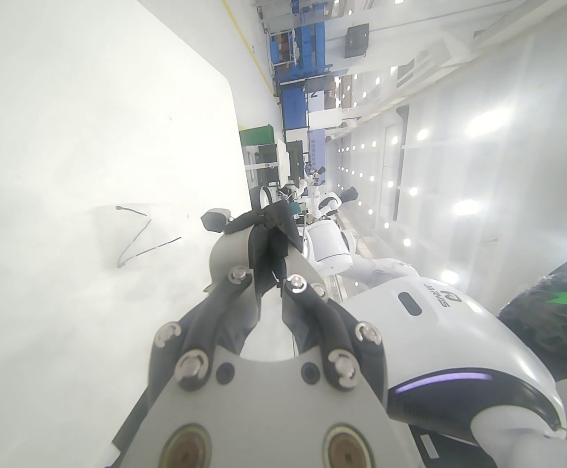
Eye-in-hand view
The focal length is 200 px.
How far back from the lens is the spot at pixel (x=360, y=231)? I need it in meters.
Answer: 6.39 meters
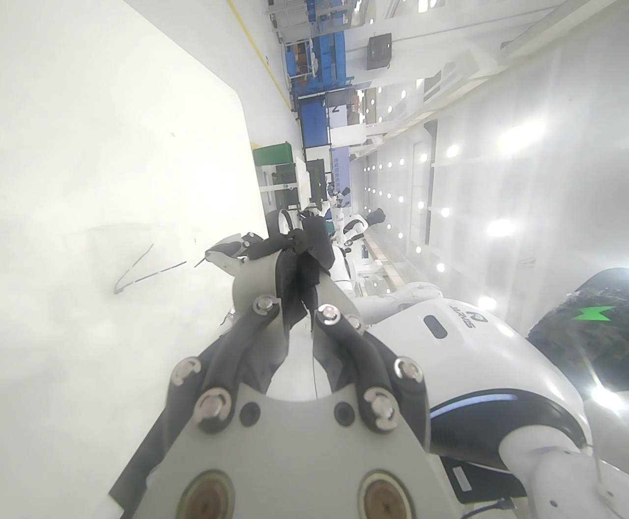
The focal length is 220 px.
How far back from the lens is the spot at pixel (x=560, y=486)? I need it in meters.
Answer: 0.25 meters
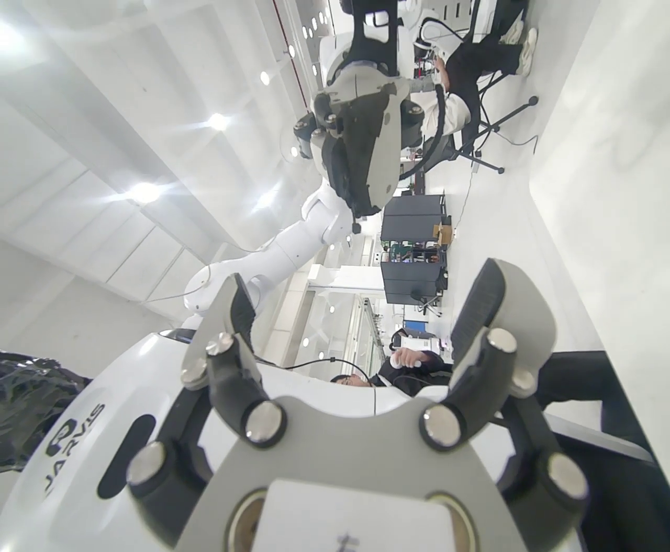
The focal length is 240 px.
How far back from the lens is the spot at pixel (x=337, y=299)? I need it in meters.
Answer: 5.92 meters
